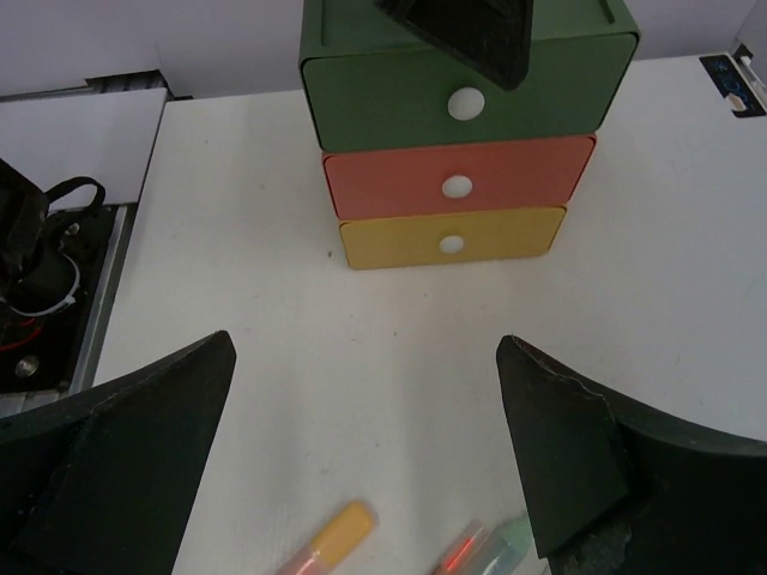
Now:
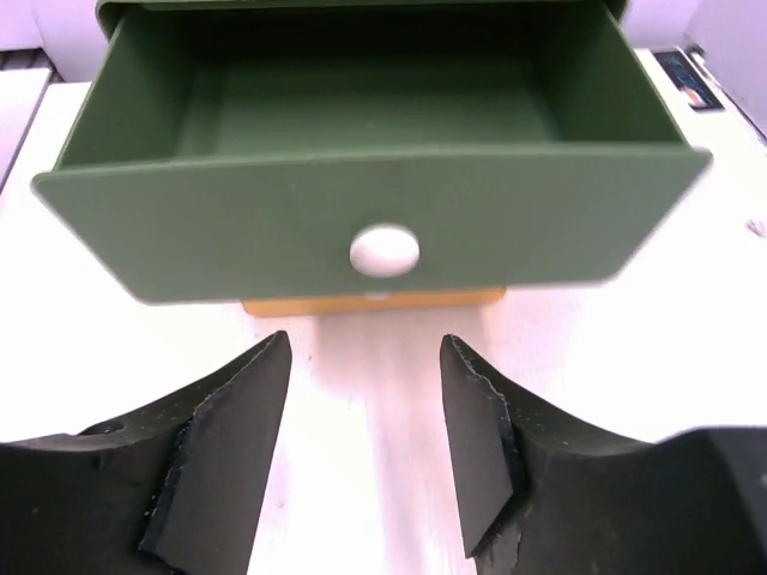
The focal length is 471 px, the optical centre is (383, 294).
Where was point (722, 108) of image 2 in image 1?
[763, 113]
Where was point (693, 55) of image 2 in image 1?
[741, 59]
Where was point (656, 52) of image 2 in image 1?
[703, 57]
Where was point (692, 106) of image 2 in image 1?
[734, 111]
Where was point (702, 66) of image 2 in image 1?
[750, 69]
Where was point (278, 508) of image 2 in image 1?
[376, 446]
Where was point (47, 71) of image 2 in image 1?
[164, 89]
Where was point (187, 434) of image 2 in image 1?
on the gripper
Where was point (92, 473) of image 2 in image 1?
on the gripper
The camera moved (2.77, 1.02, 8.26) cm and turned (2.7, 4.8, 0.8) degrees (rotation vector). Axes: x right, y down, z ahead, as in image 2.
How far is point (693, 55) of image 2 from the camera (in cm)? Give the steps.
In image 1: (741, 59)
Lens distortion: small
Corrected for the turn = (741, 59) rotated by (-2.7, -4.8, -0.8) degrees = (673, 94)
Shift in y = 94 - 55 = 39 px
Pixels from centre = 94 - 294 = -200 px
Depth = (focal length * move down - pixels from centre * move ahead) / shift = (471 * 1.02 - (-200) * 8.26) / 39 = (480.42 - (-1652)) / 39 = 2132.42 / 39 = 54.7 cm
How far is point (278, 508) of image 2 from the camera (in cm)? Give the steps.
In image 1: (376, 446)
Lens distortion: small
Corrected for the turn = (376, 446) rotated by (-2.7, -4.8, -0.8) degrees = (338, 472)
Shift in x = 338 - 278 = 60 px
Pixels from centre = 338 - 383 = -45 px
Depth = (focal length * move right - pixels from centre * move ahead) / shift = (471 * 2.77 - (-45) * 8.26) / 60 = (1304.67 - (-371.7)) / 60 = 1676.37 / 60 = 27.9 cm
